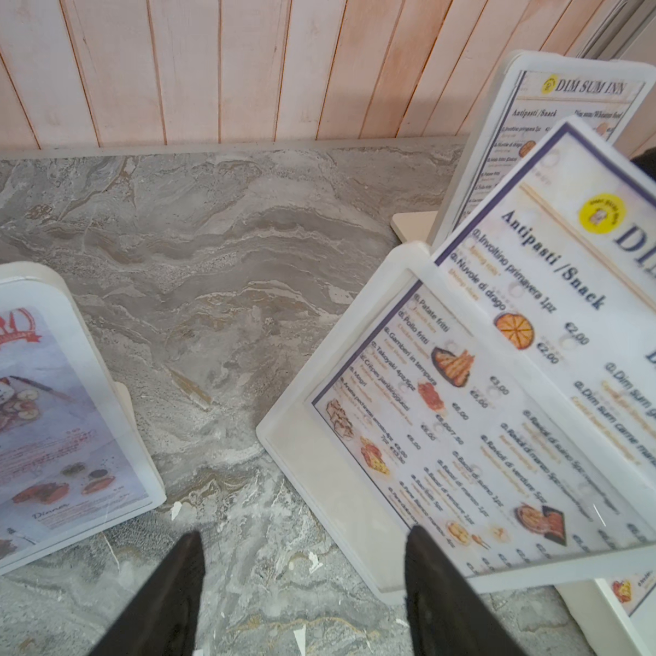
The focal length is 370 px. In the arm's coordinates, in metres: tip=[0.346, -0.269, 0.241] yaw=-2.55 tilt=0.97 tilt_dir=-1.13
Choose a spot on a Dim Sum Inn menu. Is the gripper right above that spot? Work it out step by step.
Dim Sum Inn menu: pixel (612, 352)
Where the gripper would land: (243, 543)
Gap right in the picture ≈ 0.123 m
Gap up in the picture ≈ 0.061 m
Picture right, in the arm's axes = (cos(yaw), sin(yaw)) = (cos(-2.55), sin(-2.55)) = (-0.830, -0.558)
Picture up, in the arm's axes = (-sin(yaw), cos(yaw)) = (0.558, -0.830)
Move = gap right × picture right + gap up × picture up = 0.123 × (-0.830, -0.558) + 0.061 × (0.558, -0.830) = (-0.068, -0.119) m
New position = tip + move = (0.346, -0.269) + (-0.068, -0.119) = (0.278, -0.388) m
Length of the move = √((-0.068)² + (-0.119)²) = 0.137 m
Lined up (within 0.02 m)? 0.137 ≥ 0.02, so no
